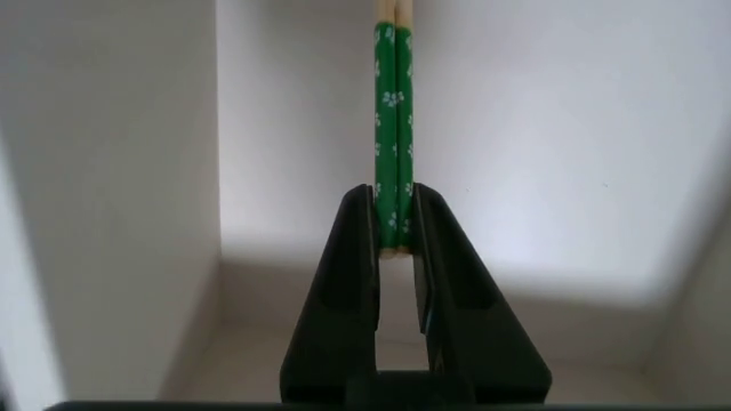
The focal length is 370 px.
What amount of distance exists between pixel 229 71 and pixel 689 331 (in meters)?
0.35

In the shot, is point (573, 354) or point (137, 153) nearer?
point (137, 153)

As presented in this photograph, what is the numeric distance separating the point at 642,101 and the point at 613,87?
21 millimetres

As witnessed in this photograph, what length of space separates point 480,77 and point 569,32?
58 mm

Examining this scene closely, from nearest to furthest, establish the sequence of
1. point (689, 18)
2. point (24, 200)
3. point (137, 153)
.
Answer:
1. point (24, 200)
2. point (137, 153)
3. point (689, 18)

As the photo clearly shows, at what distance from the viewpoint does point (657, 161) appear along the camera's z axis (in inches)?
9.60

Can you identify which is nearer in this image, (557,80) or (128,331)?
(128,331)

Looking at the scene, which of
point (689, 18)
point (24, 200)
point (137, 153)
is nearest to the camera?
point (24, 200)

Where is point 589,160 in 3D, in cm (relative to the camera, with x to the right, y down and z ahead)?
(15.0, -3.0, 24.6)

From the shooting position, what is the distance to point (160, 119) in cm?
17.1

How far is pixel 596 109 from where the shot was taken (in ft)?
0.78

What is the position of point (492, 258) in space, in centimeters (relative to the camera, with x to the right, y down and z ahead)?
(9.2, 3.8, 26.5)

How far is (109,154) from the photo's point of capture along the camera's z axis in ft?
0.46

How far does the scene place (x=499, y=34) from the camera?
0.730ft

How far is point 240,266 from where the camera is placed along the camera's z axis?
10.61 inches

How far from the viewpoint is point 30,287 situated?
11.8 centimetres

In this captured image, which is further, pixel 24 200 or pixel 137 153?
pixel 137 153

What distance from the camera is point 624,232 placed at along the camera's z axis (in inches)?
10.14

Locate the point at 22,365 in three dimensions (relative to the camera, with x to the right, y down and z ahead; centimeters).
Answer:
(-11.4, 5.4, 12.4)

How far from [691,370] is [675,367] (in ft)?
0.04

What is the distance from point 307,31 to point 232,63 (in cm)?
4.9

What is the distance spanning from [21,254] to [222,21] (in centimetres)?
15.8

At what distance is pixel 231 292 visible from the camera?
0.28 m
